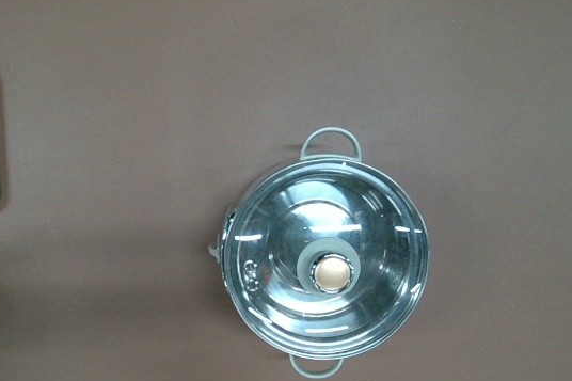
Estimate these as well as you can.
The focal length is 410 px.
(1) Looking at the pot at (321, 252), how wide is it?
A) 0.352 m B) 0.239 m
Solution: B
